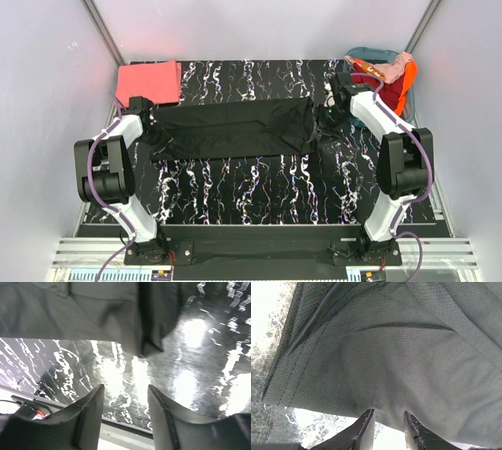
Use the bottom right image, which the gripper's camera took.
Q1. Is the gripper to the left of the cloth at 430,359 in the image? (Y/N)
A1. Y

